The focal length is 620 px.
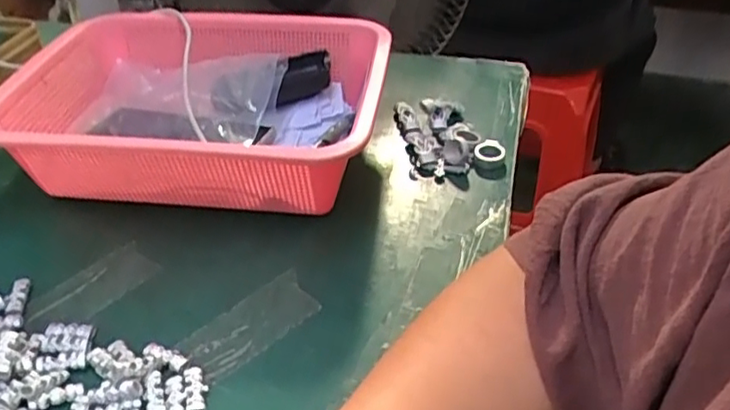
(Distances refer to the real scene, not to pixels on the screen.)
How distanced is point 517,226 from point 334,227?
891 mm

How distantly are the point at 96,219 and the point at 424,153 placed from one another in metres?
0.272

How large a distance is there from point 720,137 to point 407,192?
213.4 centimetres

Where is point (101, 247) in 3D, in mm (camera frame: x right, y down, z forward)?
(-198, 32, 459)

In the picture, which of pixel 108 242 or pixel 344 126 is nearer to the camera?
pixel 108 242

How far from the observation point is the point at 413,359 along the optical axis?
29.0 cm

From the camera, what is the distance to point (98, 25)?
557 millimetres

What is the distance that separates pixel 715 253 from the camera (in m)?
0.231

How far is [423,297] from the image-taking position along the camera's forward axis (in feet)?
1.368

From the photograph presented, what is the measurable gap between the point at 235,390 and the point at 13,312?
0.537 feet

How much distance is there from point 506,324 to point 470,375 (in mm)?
37

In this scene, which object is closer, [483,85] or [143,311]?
[143,311]

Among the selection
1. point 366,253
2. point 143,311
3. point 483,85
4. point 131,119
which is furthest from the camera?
point 483,85

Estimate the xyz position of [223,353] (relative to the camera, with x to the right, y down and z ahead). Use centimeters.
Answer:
(-8.8, 9.3, 38.3)

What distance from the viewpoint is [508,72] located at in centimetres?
64.8

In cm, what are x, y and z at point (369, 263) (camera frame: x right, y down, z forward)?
(0.3, 4.2, 44.4)

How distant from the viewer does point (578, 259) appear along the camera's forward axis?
30.5cm

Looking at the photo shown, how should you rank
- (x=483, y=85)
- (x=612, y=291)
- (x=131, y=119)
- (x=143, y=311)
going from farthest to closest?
(x=483, y=85) > (x=131, y=119) > (x=143, y=311) > (x=612, y=291)

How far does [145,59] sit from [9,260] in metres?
0.238

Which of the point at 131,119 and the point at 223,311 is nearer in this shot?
the point at 223,311

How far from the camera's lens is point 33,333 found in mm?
387

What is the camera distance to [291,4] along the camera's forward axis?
682 mm

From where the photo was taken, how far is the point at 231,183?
44.7 centimetres
